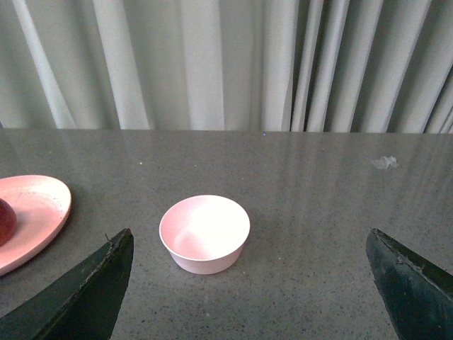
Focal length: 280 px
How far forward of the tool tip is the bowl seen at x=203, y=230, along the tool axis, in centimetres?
approx. 25.2 centimetres
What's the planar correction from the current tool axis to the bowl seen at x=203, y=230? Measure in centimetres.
left 4.4 centimetres; down 22.0 centimetres
